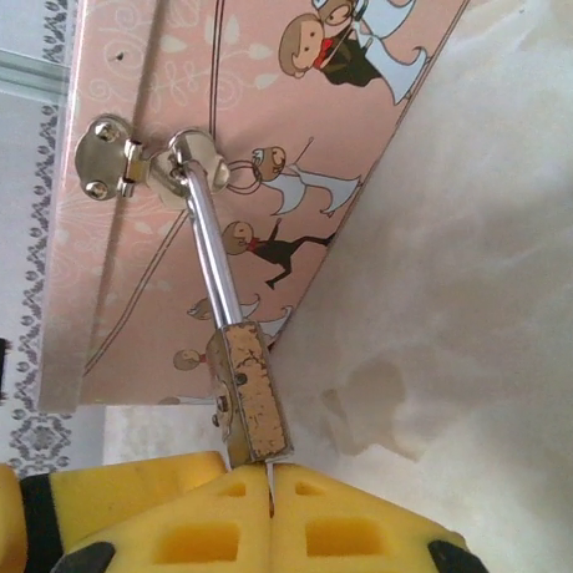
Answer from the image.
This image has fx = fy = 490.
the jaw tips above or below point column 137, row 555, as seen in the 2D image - above
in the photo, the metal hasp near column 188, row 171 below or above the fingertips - above
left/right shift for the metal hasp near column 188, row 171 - left: 2.0 cm
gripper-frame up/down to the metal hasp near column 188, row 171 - up: 4.9 cm
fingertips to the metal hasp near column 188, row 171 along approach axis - 5.7 cm
